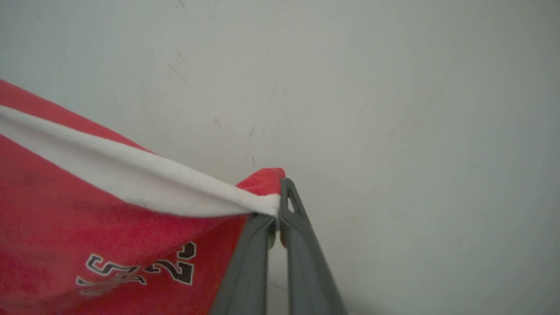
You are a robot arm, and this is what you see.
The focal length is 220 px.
How far does the camera sit from the spot at (295, 69)?
about 31.8 centimeters

In three-dimensional space, how far apart are the spot at (295, 69) and the spot at (380, 118)?
about 14.6 centimeters

Depth-wise, the spot at (232, 100) or the spot at (437, 302): which comes first?
the spot at (232, 100)

How far from the camera would you say the spot at (380, 118) is?
about 32.0 centimeters

Less than 50 centimeters from the camera: is that where the spot at (490, 35) is?
yes

the depth at the spot at (127, 27)?
about 34.7 centimeters

Estimate the camera's range to the spot at (342, 171).
about 36.8 centimeters

